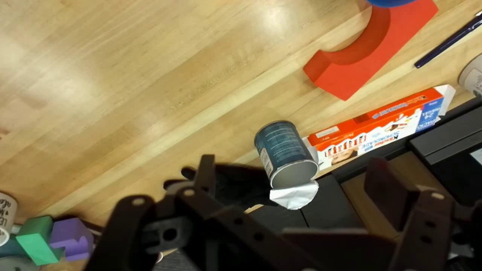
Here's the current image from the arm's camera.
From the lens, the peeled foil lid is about 425 millimetres away.
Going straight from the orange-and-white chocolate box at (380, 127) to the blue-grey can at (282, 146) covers 201 millimetres.
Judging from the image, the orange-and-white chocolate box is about 258 millimetres long.
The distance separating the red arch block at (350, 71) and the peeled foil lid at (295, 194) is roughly 195 millimetres.
